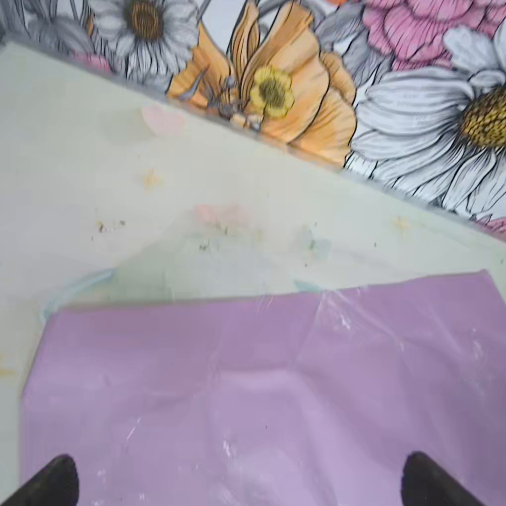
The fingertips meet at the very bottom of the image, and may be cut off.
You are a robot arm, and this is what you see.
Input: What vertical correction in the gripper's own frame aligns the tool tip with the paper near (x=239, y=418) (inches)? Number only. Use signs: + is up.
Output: -5.0
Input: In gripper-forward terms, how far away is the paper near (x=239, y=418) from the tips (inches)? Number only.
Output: 5.4
